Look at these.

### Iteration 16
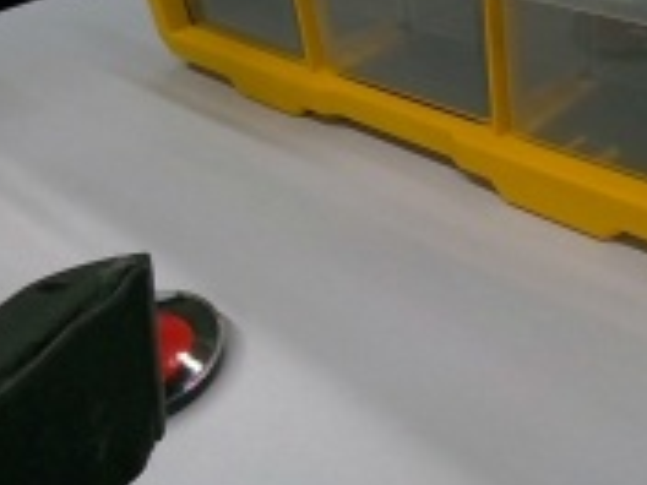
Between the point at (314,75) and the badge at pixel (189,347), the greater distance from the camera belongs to the point at (314,75).
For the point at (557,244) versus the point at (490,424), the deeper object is the point at (557,244).

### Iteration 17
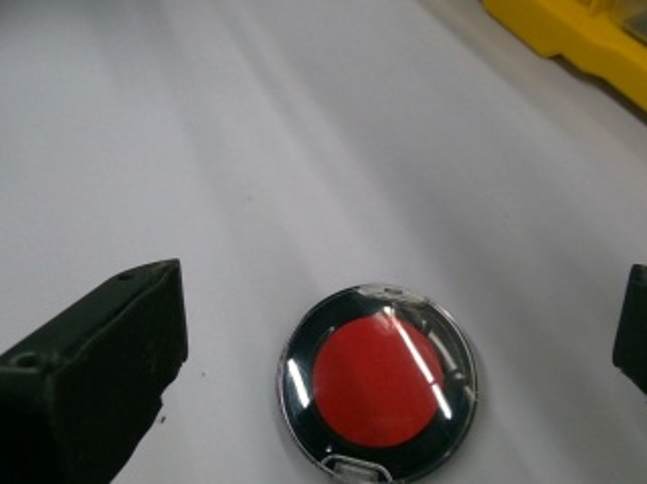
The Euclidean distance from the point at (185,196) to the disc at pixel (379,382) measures 11 centimetres.

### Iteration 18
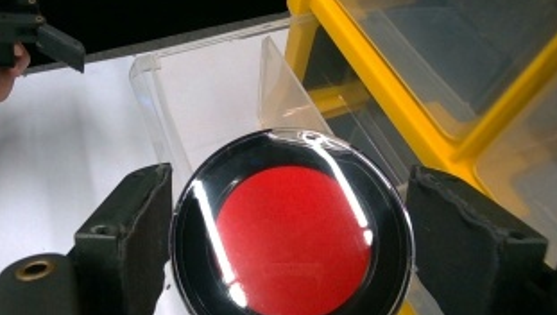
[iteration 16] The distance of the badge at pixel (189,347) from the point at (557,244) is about 14 centimetres.

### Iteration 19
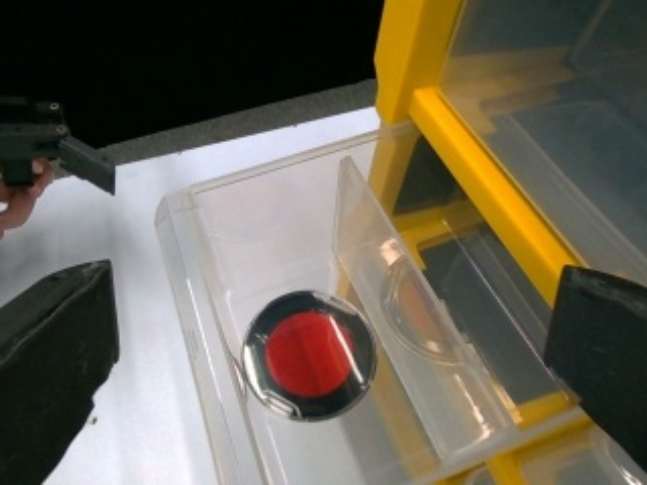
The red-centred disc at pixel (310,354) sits 20 centimetres from the camera.
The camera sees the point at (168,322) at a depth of 34 centimetres.
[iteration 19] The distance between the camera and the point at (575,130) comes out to 12 centimetres.
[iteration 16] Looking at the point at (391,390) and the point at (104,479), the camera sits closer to the point at (104,479).
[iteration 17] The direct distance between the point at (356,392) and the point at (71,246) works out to 13 centimetres.
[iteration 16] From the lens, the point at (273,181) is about 38 centimetres away.
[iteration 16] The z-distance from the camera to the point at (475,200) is 34 centimetres.
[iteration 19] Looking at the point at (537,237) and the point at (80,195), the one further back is the point at (80,195).
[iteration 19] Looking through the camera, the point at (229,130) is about 121 centimetres away.
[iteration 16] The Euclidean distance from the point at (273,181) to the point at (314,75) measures 7 centimetres.
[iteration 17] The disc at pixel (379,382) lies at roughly 13 centimetres from the camera.
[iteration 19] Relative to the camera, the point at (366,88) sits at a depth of 132 centimetres.
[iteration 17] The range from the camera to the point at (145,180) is 20 centimetres.
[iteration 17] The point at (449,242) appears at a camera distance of 17 centimetres.
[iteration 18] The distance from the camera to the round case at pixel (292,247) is 8 centimetres.
